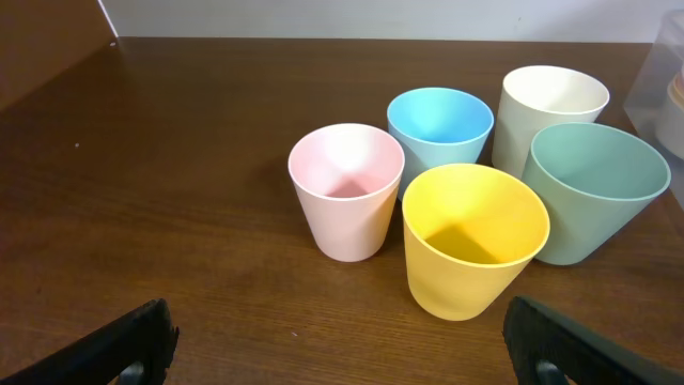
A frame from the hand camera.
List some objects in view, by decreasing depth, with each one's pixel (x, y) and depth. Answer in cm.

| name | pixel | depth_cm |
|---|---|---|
| white cup | [533, 98] | 30.9 |
| blue cup | [433, 127] | 30.0 |
| pink cup | [345, 176] | 27.6 |
| green cup | [591, 180] | 25.3 |
| yellow cup | [470, 229] | 24.1 |

